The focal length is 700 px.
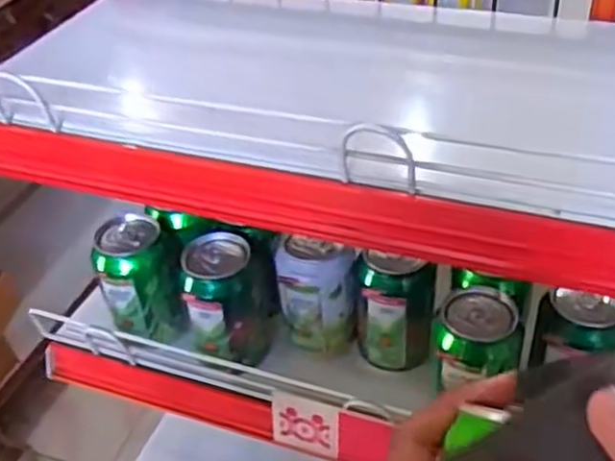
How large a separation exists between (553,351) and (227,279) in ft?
0.806

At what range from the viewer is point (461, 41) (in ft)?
1.920

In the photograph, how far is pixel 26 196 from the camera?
1.936m

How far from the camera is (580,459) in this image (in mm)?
192

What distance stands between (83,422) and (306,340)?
1098 millimetres

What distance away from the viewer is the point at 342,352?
610mm

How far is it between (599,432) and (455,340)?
29.8cm

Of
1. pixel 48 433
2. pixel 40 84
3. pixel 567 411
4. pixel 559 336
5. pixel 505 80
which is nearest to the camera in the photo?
pixel 567 411

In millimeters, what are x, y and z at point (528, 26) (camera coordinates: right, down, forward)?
(184, -170, 576)

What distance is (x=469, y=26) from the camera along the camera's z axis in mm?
581

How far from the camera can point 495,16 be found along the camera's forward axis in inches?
22.72

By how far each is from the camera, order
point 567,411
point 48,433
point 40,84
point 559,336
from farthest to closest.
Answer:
point 48,433, point 559,336, point 40,84, point 567,411

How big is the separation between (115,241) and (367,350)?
22.5cm

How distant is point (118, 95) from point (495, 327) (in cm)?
30.3

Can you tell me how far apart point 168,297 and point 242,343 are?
8.0 centimetres

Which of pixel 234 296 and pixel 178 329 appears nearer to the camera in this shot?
pixel 234 296

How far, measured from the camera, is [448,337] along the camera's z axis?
48.9cm

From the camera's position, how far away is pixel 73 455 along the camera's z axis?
1.503 meters

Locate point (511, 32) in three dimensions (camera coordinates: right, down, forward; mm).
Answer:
(171, -166, 580)

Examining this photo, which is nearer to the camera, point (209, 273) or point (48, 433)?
point (209, 273)

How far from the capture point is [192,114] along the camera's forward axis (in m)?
0.512

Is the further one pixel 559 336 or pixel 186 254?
pixel 186 254

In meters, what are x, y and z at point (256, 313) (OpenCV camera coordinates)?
(-0.042, 0.068, 0.580)
